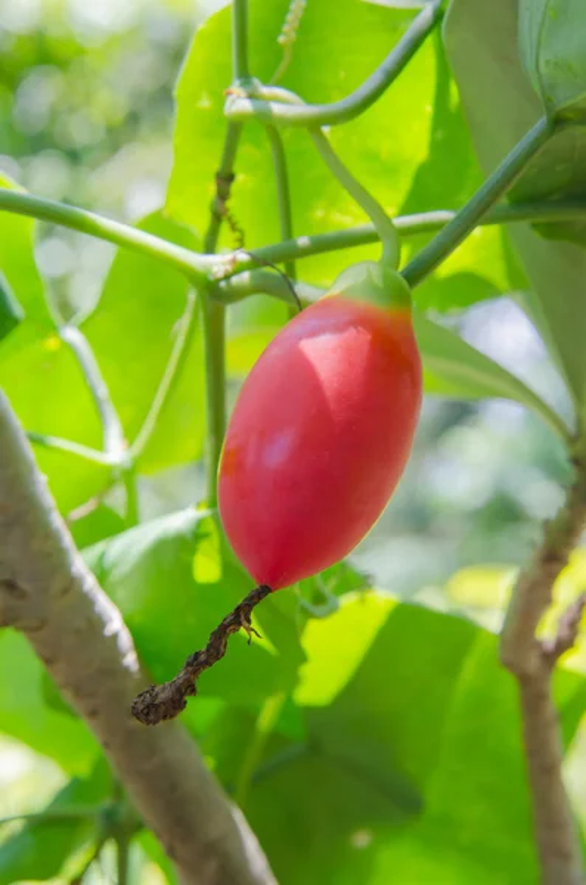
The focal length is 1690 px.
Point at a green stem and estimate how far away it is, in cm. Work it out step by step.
Pixel: (219, 310)
Edges: (210, 505), (236, 5)
Size in pixels = √((236 − 210)² + (505 − 5)²) = 501 px
Physical size ≈ 9.0 cm
Distance = focal length × physical size / size in pixels = 1690 × 9.0 / 501 = 30.4 cm
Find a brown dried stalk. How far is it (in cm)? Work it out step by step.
Pixel: (195, 665)
Edges: (142, 722), (269, 587)
Size in pixels = √((269 − 142)² + (722 − 587)²) = 185 px
Physical size ≈ 2.6 cm
Distance = focal length × physical size / size in pixels = 1690 × 2.6 / 185 = 23.8 cm
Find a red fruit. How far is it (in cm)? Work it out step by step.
Pixel: (319, 435)
Edges: (260, 583), (375, 267)
Size in pixels = √((375 − 260)² + (583 − 267)²) = 336 px
Physical size ≈ 4.7 cm
Distance = focal length × physical size / size in pixels = 1690 × 4.7 / 336 = 23.6 cm
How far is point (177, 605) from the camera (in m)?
0.309
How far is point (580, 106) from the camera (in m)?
0.257
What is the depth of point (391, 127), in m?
0.342
